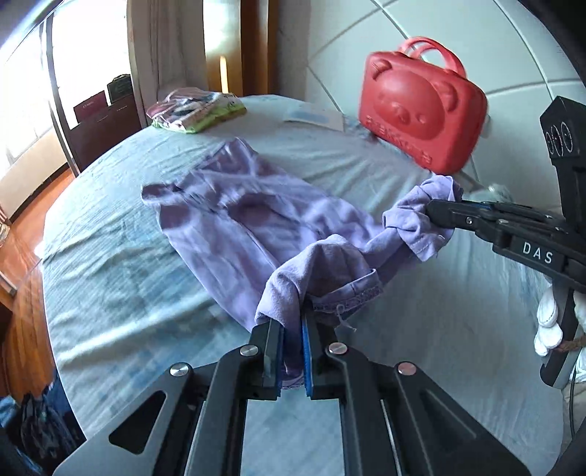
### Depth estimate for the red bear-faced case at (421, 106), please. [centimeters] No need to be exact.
32 centimeters.

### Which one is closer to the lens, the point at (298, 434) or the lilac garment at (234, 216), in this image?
The point at (298, 434).

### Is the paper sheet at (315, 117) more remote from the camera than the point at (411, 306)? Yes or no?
Yes.

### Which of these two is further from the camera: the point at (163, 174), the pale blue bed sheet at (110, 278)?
The point at (163, 174).

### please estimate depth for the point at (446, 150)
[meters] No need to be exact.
0.33 meters.

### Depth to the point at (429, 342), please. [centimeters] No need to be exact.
20 centimeters.

